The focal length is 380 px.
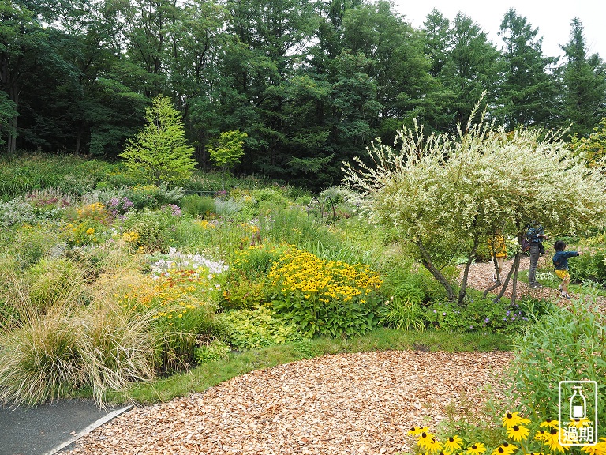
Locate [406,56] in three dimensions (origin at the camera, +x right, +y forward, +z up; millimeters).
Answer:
(6325, 23094, 10414)

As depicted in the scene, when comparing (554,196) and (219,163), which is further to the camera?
(219,163)

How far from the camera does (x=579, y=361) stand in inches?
78.3

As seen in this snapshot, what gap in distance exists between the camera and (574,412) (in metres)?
1.82

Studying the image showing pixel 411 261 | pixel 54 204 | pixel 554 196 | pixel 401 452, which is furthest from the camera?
pixel 54 204

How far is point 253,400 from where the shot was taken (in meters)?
3.18

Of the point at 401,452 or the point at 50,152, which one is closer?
the point at 401,452

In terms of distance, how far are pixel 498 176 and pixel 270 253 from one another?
3.21 m

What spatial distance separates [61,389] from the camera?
10.7 ft

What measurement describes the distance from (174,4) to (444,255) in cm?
2527

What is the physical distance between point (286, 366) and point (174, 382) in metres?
1.07

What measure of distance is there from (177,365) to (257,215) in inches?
243

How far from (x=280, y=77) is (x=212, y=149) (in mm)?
6156

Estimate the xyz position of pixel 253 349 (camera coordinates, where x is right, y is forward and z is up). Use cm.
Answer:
(-55, 419, -135)

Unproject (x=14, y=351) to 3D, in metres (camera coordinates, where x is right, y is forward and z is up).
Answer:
(-2.57, 3.37, -1.11)

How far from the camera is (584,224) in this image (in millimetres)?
4766

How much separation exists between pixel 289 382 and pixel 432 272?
2.58m

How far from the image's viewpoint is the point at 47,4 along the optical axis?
62.2ft

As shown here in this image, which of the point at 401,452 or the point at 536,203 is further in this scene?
the point at 536,203

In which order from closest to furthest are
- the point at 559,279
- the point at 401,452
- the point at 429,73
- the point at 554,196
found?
the point at 401,452
the point at 554,196
the point at 559,279
the point at 429,73

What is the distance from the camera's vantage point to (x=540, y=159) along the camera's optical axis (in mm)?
4266

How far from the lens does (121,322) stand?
3.64 m

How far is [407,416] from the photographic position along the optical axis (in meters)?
2.83
